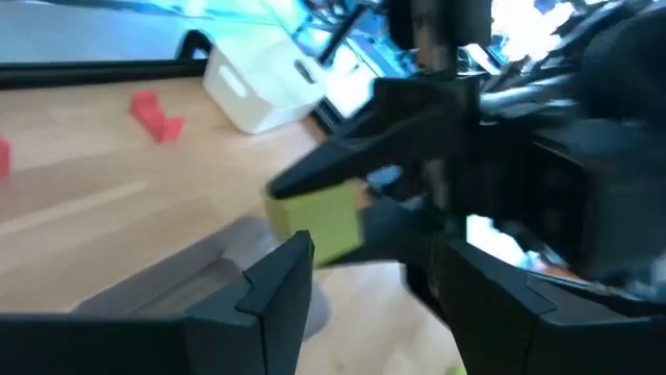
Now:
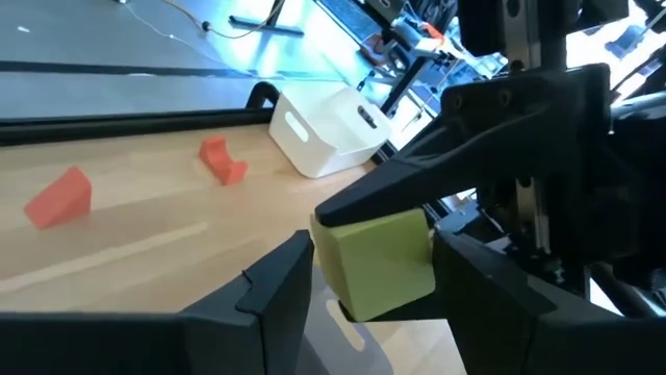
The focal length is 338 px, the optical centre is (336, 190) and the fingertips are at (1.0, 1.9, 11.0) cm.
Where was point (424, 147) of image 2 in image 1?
[355, 130]
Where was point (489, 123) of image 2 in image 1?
[400, 112]
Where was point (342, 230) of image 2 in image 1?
[292, 202]
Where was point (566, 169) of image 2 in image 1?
[455, 153]
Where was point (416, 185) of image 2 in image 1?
[350, 164]
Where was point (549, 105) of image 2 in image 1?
[442, 107]
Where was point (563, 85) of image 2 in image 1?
[451, 92]
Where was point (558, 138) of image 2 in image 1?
[447, 131]
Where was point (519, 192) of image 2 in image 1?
[424, 164]
